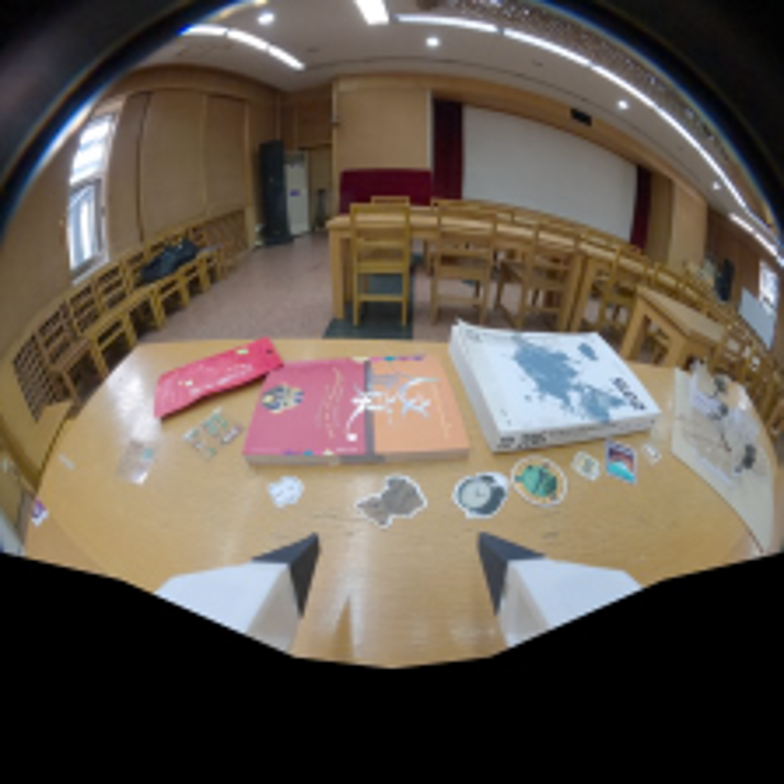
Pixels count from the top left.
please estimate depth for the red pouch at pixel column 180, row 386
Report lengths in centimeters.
It's 36.3cm away.

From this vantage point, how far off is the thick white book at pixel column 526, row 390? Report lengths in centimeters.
It's 33.4cm away.

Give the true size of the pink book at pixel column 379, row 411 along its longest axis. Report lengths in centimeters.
Looks like 22.8cm.

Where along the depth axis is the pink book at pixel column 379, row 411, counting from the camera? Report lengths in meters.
Maybe 0.327m.

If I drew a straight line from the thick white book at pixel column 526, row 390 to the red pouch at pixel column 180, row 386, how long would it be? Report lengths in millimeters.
approx 462mm

